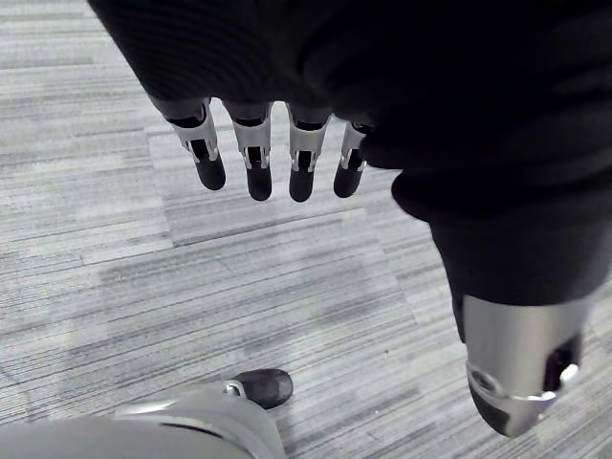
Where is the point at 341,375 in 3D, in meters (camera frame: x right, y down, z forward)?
(0.058, 0.271, 0.571)

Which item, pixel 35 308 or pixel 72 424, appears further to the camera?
pixel 35 308

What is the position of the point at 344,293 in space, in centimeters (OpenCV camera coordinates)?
(7.1, 12.1, 64.0)

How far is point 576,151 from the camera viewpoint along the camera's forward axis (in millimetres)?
55

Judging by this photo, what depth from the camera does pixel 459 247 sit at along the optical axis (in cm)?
8.5

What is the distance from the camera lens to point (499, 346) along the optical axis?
109 millimetres

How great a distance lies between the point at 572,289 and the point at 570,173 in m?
0.040

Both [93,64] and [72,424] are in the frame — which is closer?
[72,424]

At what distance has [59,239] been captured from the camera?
1.793ft

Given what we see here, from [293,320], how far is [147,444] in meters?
0.422

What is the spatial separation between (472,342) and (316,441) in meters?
0.514

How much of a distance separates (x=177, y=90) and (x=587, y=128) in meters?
0.088

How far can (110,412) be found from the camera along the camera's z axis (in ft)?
1.530

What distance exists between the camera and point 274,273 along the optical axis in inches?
24.46

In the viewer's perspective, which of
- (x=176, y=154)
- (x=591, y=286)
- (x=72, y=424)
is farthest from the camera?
(x=176, y=154)

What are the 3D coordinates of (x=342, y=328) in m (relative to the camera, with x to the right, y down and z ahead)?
(0.064, 0.190, 0.609)

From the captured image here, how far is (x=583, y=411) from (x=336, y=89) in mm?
977

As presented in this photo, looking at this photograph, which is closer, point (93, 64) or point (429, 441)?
point (429, 441)

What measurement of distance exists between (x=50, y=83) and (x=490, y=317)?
0.964 meters

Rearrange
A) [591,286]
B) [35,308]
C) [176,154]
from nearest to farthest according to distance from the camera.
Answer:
[591,286] → [35,308] → [176,154]

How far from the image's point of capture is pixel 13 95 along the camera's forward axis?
2.084 feet

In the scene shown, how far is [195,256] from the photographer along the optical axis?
0.595 meters

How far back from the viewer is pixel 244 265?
613 millimetres
